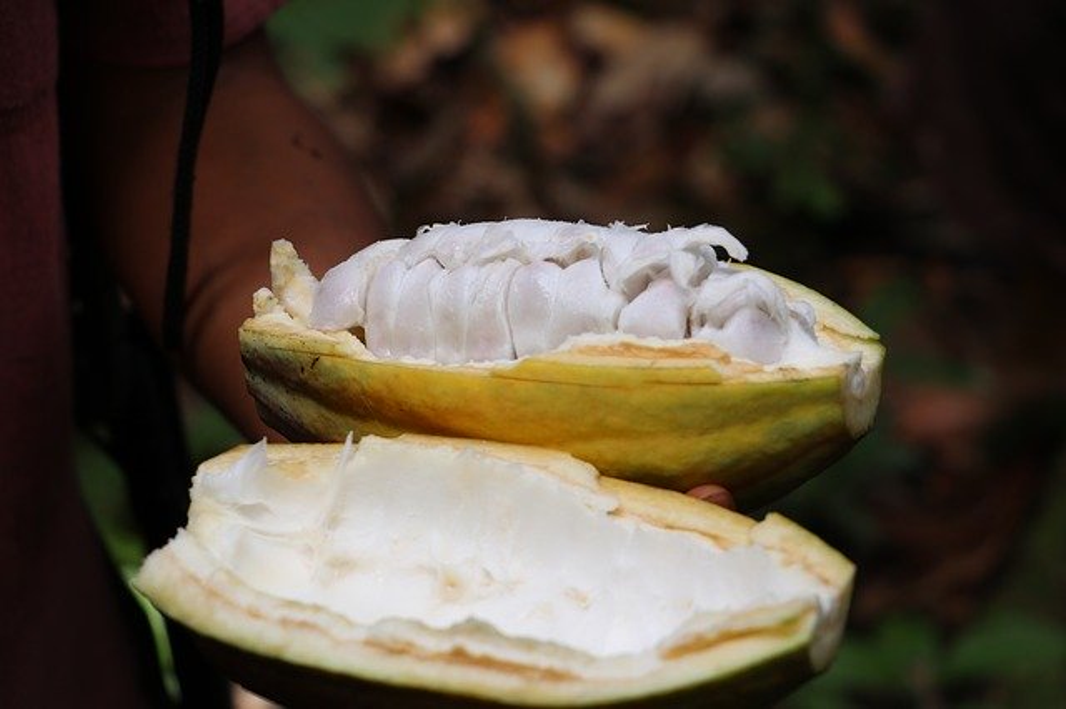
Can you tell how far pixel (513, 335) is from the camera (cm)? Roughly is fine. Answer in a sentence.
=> It's roughly 62cm from the lens.
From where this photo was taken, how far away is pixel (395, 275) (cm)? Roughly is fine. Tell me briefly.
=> 64cm or so.
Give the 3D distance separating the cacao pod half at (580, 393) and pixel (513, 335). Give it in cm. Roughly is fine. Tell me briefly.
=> Somewhere around 4cm.
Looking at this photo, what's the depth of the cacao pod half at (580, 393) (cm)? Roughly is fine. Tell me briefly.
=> Looks like 59cm.
